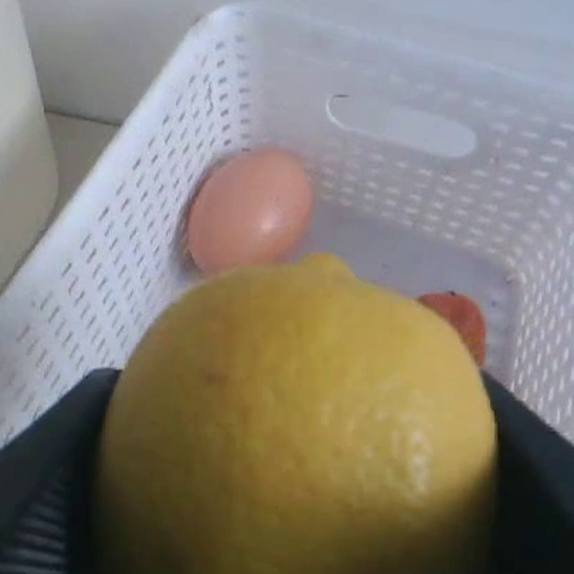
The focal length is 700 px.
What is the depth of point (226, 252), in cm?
24.7
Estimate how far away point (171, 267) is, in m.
0.262
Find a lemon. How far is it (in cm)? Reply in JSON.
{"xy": [301, 395], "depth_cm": 8.2}
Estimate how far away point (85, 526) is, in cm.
9.5
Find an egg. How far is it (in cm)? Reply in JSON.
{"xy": [249, 206], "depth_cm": 25.2}
